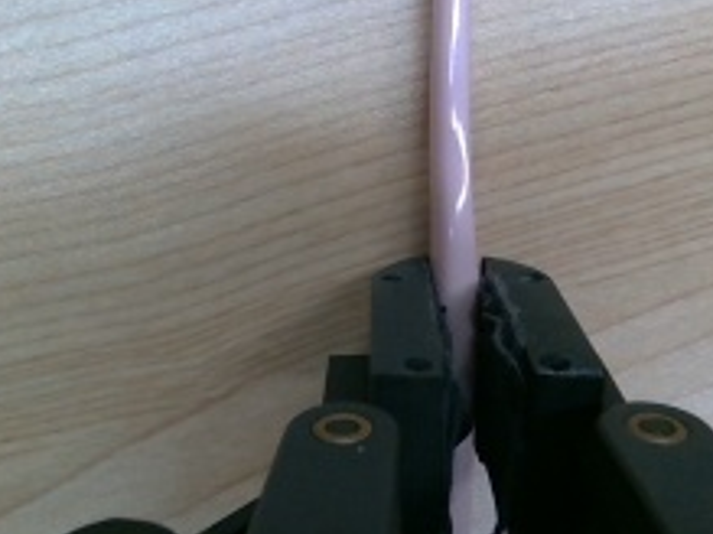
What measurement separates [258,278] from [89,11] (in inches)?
1.65

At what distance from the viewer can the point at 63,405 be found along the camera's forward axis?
0.10 meters

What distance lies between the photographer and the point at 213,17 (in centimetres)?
9.8

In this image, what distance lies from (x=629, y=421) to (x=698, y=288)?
0.162ft

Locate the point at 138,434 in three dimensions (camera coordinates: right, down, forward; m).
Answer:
(-0.033, 0.025, 0.106)

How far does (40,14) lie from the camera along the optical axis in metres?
0.10

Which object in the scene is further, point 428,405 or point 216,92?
point 216,92

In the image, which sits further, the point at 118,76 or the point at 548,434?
the point at 118,76

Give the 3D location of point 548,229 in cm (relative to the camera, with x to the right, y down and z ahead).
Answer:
(2.9, -0.6, 10.7)

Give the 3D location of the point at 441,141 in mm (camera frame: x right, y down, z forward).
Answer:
(12, -18, 101)

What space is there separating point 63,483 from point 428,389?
0.06 metres

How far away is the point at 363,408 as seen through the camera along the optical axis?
0.07 meters

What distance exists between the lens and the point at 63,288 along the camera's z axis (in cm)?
10.2

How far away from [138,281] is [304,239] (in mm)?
24

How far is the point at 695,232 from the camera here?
0.11m

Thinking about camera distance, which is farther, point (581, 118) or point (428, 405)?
point (581, 118)

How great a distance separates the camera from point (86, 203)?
0.10 metres

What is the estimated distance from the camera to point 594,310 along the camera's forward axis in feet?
0.36

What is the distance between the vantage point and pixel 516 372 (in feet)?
0.25

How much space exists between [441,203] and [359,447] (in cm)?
4.1

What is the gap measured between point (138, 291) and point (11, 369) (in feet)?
0.07
